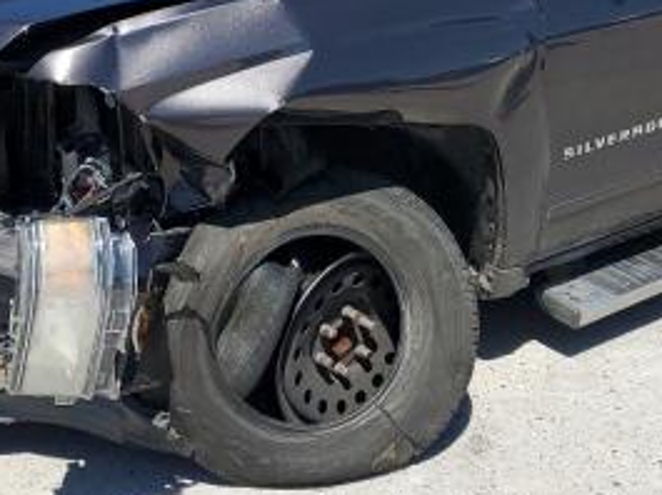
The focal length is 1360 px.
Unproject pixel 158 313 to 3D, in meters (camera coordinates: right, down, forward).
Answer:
(-0.38, 0.14, 3.09)

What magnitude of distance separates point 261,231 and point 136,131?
0.36m

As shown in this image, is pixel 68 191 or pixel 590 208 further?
pixel 590 208

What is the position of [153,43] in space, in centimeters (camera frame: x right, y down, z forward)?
(-37, -42, 282)

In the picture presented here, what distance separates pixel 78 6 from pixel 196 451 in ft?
3.62

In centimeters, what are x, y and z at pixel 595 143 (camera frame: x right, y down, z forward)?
(74, -29, 376)

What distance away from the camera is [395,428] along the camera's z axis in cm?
350

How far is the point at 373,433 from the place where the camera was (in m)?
3.48

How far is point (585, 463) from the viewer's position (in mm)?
3664

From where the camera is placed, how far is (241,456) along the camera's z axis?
10.9ft

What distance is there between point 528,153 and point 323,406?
2.76 ft

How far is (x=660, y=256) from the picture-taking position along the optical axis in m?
4.20

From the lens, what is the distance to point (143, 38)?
111 inches

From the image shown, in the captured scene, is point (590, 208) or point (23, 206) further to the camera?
point (590, 208)

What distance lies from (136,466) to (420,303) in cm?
85

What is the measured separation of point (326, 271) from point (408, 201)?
28 cm

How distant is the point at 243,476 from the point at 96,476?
0.44m

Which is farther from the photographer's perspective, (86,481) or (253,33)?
(86,481)

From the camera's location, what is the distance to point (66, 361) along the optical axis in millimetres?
2892

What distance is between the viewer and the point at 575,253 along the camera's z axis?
3.96m

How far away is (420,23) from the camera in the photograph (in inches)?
128
